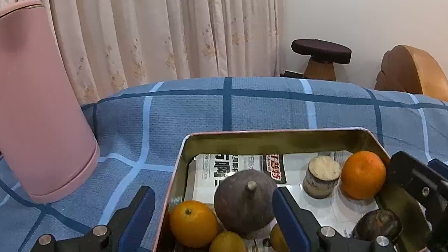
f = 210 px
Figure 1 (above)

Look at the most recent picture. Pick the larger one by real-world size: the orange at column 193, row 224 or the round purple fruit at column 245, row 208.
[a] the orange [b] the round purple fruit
b
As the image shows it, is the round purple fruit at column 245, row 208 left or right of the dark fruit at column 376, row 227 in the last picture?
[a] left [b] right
a
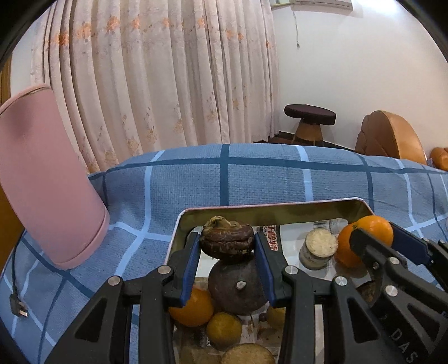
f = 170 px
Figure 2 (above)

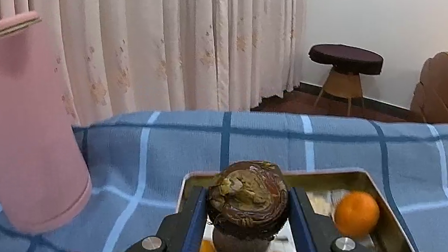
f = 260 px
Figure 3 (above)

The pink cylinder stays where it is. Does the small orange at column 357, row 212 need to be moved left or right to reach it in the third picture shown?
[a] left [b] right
a
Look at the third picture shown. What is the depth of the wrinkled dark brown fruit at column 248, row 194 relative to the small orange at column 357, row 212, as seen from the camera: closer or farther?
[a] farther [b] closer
b
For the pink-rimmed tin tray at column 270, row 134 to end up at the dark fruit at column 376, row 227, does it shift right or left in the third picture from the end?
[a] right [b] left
a
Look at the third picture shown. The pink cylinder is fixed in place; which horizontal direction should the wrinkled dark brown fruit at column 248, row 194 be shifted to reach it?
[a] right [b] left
b
